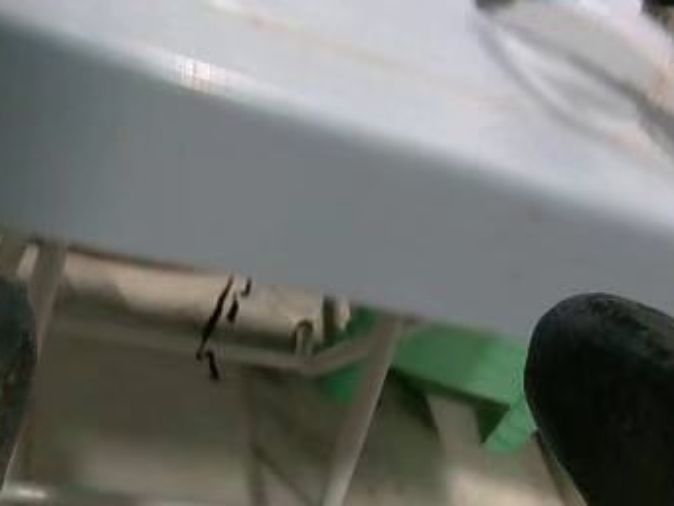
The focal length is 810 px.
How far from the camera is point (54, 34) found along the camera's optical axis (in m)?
0.119

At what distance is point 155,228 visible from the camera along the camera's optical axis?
0.460 ft

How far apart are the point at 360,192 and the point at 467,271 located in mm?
30

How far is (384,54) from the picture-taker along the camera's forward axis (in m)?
0.171

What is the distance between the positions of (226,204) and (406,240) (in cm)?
3.6

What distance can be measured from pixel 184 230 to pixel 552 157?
3.10 inches

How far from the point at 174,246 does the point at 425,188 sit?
4.7cm

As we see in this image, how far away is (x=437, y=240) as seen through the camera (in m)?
0.157

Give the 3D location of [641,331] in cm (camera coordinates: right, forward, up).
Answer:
(3.2, 8.9, -0.8)

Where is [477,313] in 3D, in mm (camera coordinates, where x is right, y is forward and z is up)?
(29, 171, -13)

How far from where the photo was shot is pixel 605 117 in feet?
0.666

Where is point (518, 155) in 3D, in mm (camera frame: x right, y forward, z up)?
(35, 163, 19)

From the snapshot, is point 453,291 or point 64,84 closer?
point 64,84

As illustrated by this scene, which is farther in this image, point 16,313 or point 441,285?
point 441,285

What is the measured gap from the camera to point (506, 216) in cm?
15.8

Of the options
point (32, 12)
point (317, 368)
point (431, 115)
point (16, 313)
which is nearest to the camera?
point (16, 313)

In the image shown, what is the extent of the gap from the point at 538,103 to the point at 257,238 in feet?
0.267

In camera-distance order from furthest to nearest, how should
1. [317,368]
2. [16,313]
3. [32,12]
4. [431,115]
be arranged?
[317,368], [431,115], [32,12], [16,313]

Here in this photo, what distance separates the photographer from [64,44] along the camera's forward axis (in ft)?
0.393

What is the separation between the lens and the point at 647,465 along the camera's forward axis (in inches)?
3.23

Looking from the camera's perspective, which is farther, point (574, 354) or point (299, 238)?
point (299, 238)

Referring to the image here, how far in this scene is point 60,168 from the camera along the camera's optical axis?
0.129m
